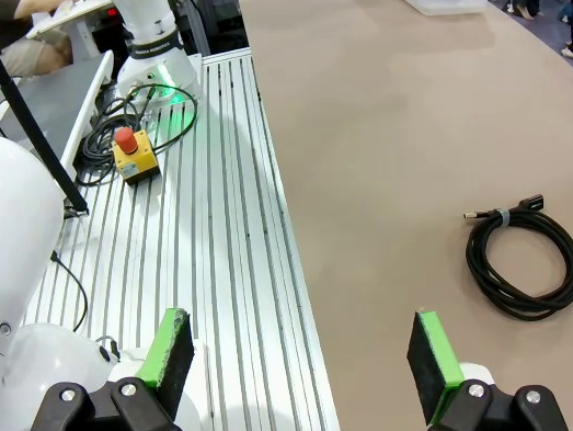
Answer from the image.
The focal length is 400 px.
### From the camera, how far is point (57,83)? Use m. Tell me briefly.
Around 0.993 m.

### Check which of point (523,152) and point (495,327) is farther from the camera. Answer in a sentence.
That would be point (523,152).

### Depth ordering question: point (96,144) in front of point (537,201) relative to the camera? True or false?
false

